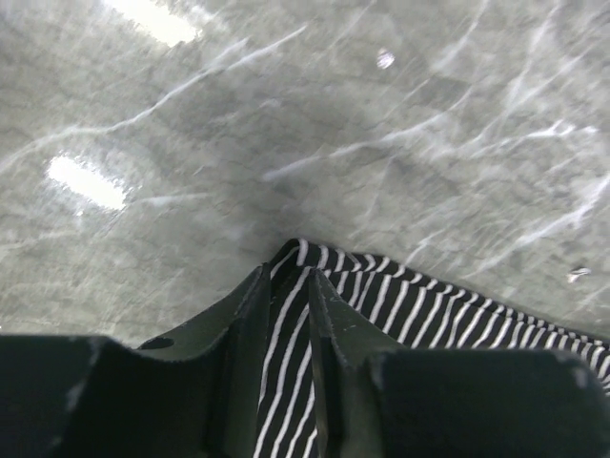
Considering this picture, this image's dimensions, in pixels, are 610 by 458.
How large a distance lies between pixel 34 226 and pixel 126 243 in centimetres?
3.1

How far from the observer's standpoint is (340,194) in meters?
0.161

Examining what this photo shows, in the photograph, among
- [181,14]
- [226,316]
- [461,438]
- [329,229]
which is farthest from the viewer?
[329,229]

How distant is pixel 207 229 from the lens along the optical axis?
15.2 cm

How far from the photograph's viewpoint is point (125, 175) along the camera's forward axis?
5.35 inches

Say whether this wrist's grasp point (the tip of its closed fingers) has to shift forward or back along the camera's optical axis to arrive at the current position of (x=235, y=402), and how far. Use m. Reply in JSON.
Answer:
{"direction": "back", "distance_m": 0.057}

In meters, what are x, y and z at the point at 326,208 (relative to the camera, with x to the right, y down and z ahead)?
(0.010, -0.010, 0.162)

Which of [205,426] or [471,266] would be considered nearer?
[205,426]

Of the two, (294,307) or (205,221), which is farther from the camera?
(294,307)

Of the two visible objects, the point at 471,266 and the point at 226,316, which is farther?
the point at 471,266

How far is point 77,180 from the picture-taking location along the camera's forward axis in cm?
13.2

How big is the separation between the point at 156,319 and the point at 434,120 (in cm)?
14.7

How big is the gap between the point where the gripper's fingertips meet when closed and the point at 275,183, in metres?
0.038

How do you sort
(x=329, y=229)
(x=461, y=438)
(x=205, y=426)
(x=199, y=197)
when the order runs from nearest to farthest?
(x=461, y=438)
(x=205, y=426)
(x=199, y=197)
(x=329, y=229)

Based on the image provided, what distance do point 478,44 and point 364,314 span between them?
0.429 feet

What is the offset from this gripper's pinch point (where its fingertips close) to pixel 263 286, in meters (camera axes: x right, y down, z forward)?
(-0.009, 0.003, -0.009)

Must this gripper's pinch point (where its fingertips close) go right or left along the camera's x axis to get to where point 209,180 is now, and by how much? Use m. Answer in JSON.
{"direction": "left", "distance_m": 0.031}

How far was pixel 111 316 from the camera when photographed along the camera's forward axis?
15.4 cm

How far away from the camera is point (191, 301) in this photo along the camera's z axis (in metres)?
0.161

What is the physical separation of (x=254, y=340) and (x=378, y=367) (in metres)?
0.088

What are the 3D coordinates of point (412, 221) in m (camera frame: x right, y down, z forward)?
(0.051, -0.005, 0.176)

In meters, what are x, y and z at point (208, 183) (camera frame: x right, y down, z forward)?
(-0.037, -0.019, 0.145)

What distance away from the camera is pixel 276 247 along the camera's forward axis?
0.163 meters

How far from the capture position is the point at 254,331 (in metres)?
0.119

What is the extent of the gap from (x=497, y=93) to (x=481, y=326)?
0.127m

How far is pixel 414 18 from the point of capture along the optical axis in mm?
142

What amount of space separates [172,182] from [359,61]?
8.5cm
